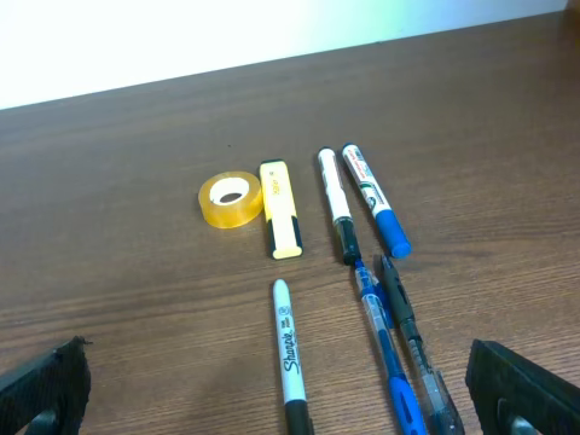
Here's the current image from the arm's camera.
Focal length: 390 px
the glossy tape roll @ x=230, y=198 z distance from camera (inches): 13.6
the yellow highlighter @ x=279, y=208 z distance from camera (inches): 12.7
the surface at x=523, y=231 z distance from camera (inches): 11.7
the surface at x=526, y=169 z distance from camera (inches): 13.8
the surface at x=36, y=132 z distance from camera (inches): 19.5
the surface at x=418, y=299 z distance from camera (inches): 10.4
